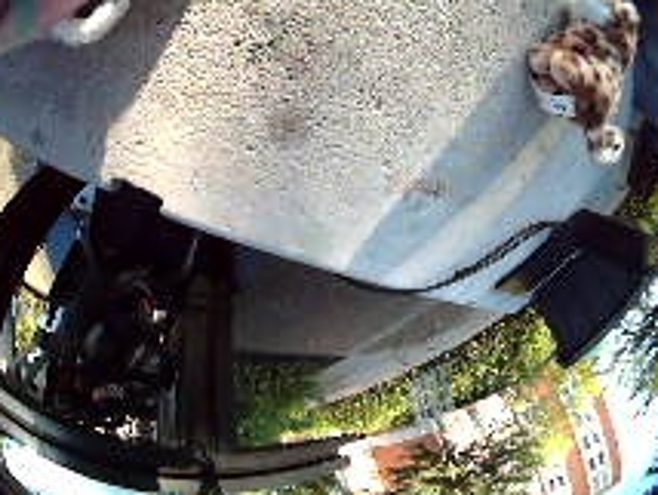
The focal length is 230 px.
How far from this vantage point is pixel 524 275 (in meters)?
0.422

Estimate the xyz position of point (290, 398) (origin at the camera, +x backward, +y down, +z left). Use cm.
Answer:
(-185.3, 132.6, 32.6)

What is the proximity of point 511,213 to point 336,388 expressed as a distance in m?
4.048

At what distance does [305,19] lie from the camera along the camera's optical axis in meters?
0.075

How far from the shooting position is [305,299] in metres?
1.254

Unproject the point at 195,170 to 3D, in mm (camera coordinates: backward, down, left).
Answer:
(-124, -45, 82)

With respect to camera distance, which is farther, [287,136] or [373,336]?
[373,336]

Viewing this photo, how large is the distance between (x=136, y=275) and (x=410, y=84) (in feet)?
1.278

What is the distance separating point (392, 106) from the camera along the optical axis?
11.8cm

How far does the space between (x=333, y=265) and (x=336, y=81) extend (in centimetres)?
16.7

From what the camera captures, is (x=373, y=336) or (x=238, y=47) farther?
(x=373, y=336)

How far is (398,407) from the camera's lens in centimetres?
403.5

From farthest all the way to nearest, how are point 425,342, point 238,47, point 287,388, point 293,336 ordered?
point 425,342, point 287,388, point 293,336, point 238,47

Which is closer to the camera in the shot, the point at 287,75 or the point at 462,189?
the point at 287,75

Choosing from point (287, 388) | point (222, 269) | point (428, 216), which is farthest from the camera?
point (287, 388)

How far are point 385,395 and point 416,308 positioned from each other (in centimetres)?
354.4

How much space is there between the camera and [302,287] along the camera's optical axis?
1.165 metres

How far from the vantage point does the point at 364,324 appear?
170.5cm

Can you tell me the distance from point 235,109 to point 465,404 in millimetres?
5432

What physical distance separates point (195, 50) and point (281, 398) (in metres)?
2.226

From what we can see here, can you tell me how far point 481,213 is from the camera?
0.223 metres

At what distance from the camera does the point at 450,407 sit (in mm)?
3551

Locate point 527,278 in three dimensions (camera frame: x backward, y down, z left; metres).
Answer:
(-0.454, 0.091, -0.475)
